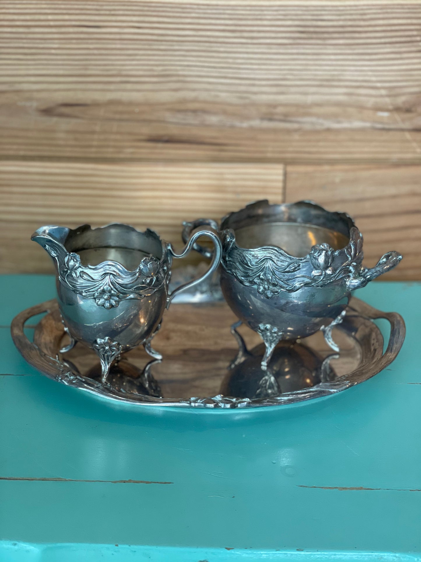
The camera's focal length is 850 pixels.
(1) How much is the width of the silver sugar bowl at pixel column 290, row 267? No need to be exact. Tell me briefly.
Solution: It's about 178 millimeters across.
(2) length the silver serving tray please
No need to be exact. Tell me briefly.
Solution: It measures roughly 323 millimeters.
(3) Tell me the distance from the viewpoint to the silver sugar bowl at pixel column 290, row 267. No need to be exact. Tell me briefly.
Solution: I'd estimate 684 millimeters.
